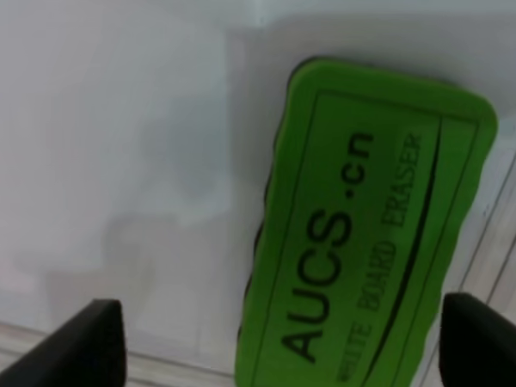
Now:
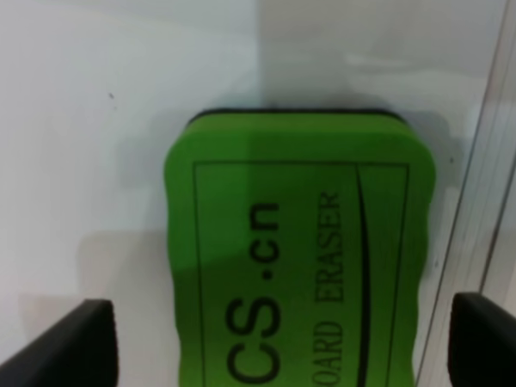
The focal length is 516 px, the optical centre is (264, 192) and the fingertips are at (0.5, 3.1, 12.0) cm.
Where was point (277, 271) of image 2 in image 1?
[358, 192]
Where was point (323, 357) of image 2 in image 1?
[375, 271]
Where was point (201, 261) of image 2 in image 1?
[301, 173]
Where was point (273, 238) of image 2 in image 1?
[362, 164]
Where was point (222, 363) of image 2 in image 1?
[294, 264]
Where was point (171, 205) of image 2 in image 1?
[289, 123]
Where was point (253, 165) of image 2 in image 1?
[362, 102]
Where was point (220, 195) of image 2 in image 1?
[330, 121]
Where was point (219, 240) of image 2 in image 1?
[319, 158]
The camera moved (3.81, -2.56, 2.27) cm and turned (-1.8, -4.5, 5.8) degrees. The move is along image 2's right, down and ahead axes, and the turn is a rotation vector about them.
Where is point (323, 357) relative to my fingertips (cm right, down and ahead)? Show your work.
In image 1: (375, 271)
Lens distortion: small
With the camera's turn undone = (375, 271) rotated by (1.8, 4.5, -5.8) degrees = (424, 242)
Disparity in y = 242 - 357 = -115 px
Pixels from centre = 242 - 192 = 50 px
Depth = (focal length * move down - pixels from centre * move ahead) / disparity = (516 * (-2.56) - 50 * 2.27) / (-115) = (-1320.96 - 113.5) / (-115) = -1434.46 / (-115) = 12.5 cm
Right of the camera = (x - centre x) * depth / focal length = (323 - 264) * 12.5 / 516 = 1.4 cm
Down from the camera = (y - centre y) * depth / focal length = (357 - 192) * 12.5 / 516 = 4.0 cm
Offset = (right, down, depth) - fingertips = (1.4, 4.0, 12.5) - (0.5, 3.1, 12.0) = (0.9, 0.9, 0.5) cm
Between the fingers? yes
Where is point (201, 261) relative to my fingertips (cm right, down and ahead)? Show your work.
In image 1: (301, 173)
Lens distortion: small
With the camera's turn undone = (301, 173) rotated by (1.8, 4.5, -5.8) degrees = (339, 151)
Disparity in x = 339 - 201 = 138 px
Pixels from centre = 339 - 264 = 75 px
Depth = (focal length * move right - pixels from centre * move ahead) / disparity = (516 * 3.81 - 75 * 2.27) / 138 = (1965.96 - 170.25) / 138 = 1795.71 / 138 = 13.0 cm
Right of the camera = (x - centre x) * depth / focal length = (201 - 264) * 13.0 / 516 = -1.6 cm
Down from the camera = (y - centre y) * depth / focal length = (261 - 192) * 13.0 / 516 = 1.7 cm
Offset = (right, down, depth) - fingertips = (-1.6, 1.7, 13.0) - (0.5, 3.1, 12.0) = (-2.1, -1.4, 1.0) cm
Between the fingers? maybe
